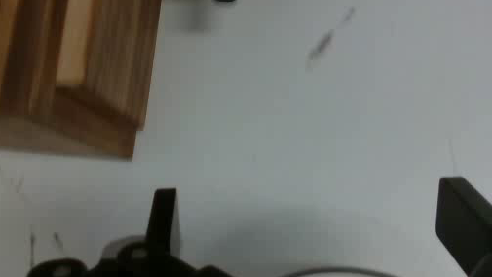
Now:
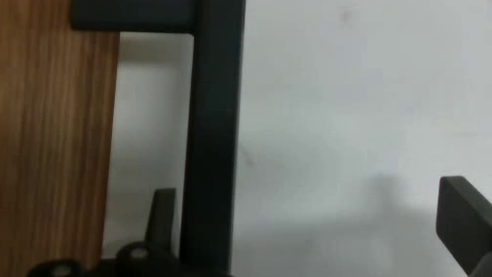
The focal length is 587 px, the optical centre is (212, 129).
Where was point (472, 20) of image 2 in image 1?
out of view
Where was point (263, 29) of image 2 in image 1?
out of view
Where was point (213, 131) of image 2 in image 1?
out of view
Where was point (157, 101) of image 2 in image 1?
out of view
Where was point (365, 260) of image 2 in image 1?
out of view
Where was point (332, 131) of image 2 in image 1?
out of view
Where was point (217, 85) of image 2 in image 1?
out of view
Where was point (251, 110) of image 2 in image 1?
out of view
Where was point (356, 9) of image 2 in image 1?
out of view
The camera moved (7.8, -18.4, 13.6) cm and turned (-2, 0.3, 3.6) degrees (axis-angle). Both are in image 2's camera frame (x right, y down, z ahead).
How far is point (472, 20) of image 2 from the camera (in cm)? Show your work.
In image 1: out of view, so can't triangulate
Depth ≈ 22.7 cm
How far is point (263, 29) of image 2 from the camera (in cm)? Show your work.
In image 1: out of view, so can't triangulate
Depth ≈ 23.9 cm
